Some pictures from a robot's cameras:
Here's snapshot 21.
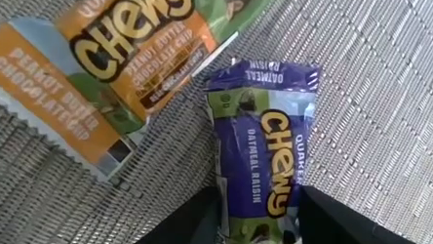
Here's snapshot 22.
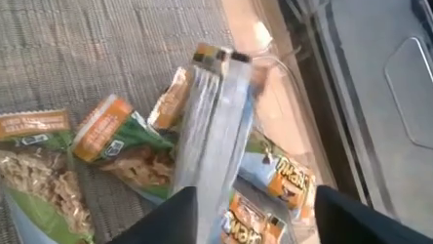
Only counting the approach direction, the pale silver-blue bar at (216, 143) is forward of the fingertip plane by 5.6 centimetres.
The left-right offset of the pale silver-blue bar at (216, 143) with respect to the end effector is 1.6 centimetres left.
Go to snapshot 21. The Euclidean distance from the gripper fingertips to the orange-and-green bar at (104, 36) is 6.9 centimetres.
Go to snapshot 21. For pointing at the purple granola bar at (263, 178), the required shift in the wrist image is up.
